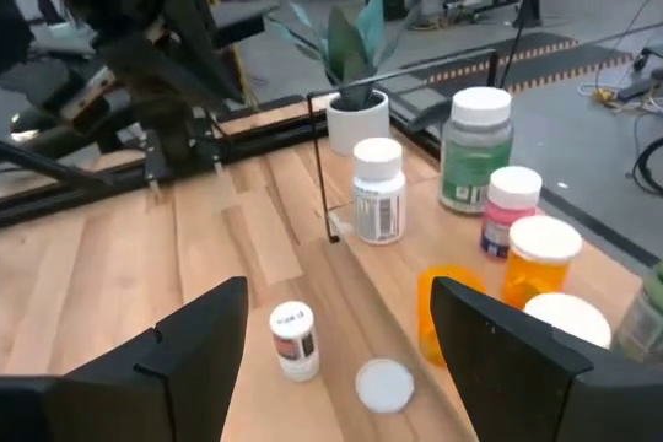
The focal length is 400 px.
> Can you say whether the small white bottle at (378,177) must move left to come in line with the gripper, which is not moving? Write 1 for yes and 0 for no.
1
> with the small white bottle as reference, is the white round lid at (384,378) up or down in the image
Down
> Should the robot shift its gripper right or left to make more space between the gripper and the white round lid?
Left
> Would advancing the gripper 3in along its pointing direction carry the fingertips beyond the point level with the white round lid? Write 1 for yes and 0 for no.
0
